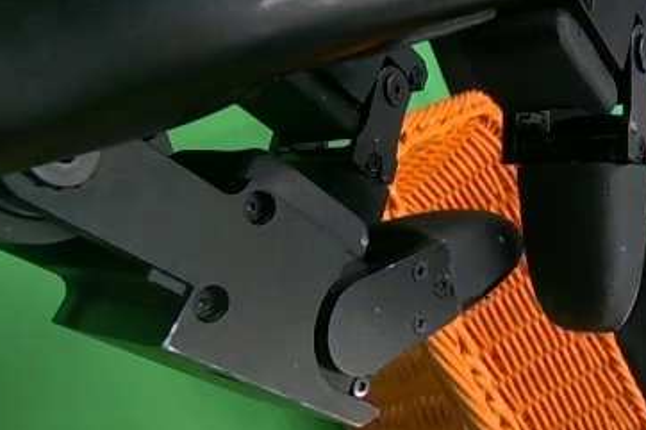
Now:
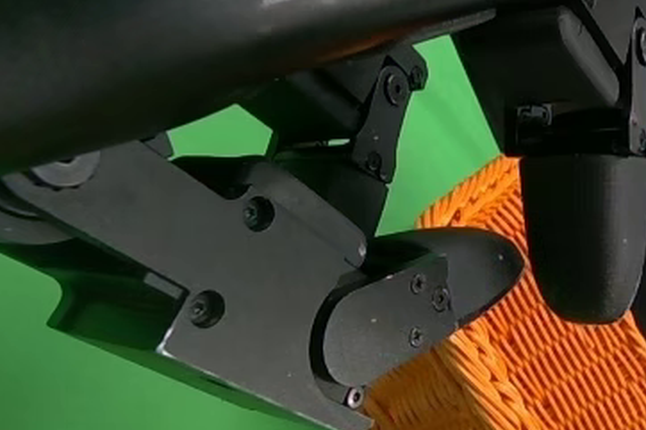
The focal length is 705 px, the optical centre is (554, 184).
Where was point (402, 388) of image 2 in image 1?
hidden
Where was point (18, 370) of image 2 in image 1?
out of view
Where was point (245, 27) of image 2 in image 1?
on the gripper
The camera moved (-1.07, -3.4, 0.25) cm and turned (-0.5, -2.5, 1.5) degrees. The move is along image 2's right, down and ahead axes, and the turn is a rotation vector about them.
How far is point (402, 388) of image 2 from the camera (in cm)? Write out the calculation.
Same point in image 1: hidden, so can't triangulate
Depth by eye ≈ 29.4 cm
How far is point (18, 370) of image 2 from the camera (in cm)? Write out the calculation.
Same point in image 1: out of view, so can't triangulate
Depth by eye ≈ 20.1 cm
